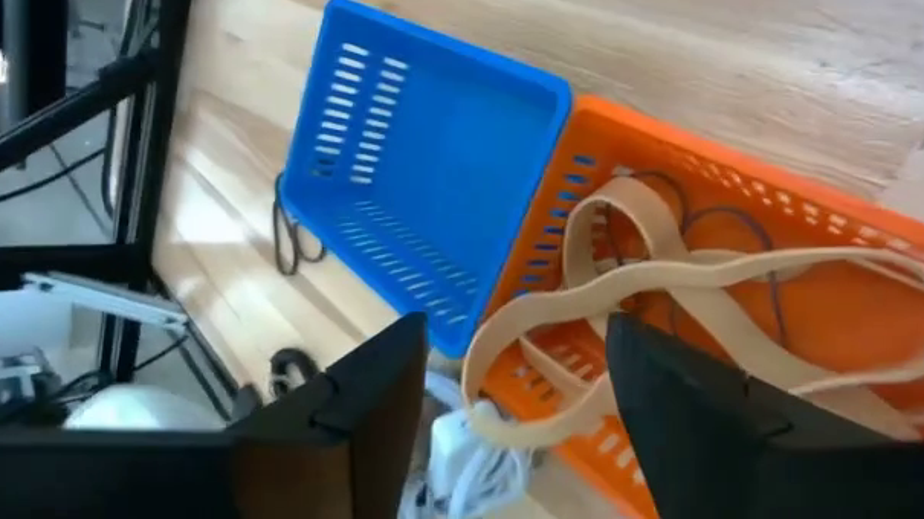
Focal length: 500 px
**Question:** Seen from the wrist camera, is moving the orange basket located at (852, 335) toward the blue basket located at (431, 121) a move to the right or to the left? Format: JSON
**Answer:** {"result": "left"}

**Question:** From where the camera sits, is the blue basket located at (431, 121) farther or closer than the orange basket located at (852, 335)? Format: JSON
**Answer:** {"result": "farther"}

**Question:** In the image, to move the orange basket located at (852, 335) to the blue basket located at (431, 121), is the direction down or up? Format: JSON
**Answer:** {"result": "up"}

